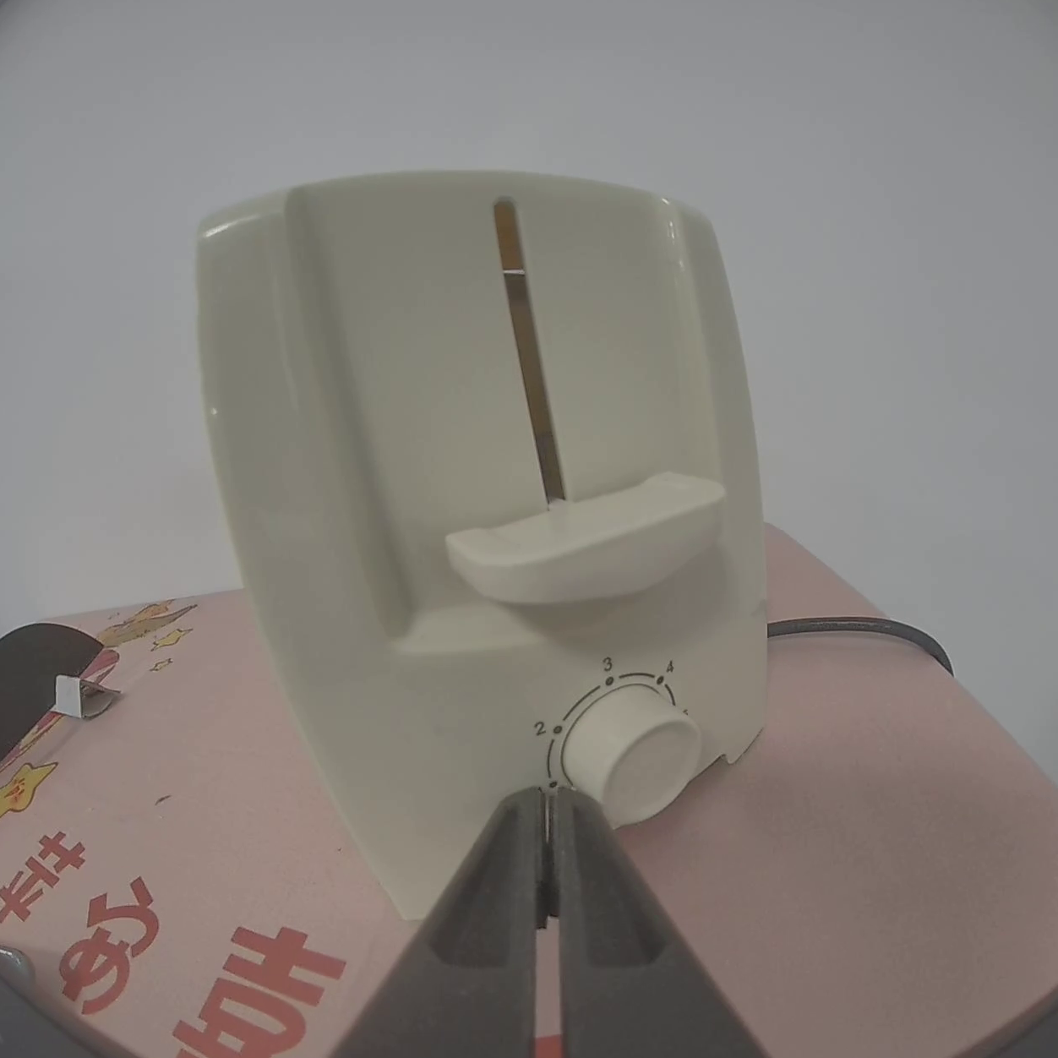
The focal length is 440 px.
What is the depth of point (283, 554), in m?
0.063
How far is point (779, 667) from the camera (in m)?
0.170
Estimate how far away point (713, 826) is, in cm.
11.0
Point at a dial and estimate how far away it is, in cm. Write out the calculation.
Location: (630, 760)
Opposite edges: (592, 798), (673, 706)
Size in the image = sqrt((673 - 592)**2 + (798 - 706)**2) = 123 px
Actual size ~ 2.5 cm
Depth = focal length * actual size / size in the image = 440 * 2.5 / 123 = 8.9 cm
